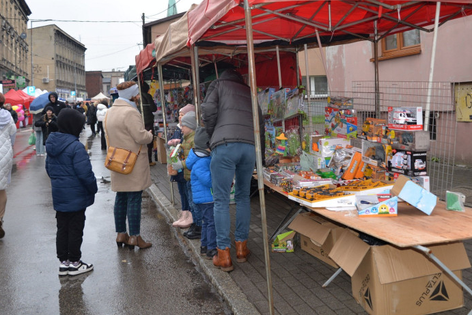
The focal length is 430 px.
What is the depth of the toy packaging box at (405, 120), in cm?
389.8
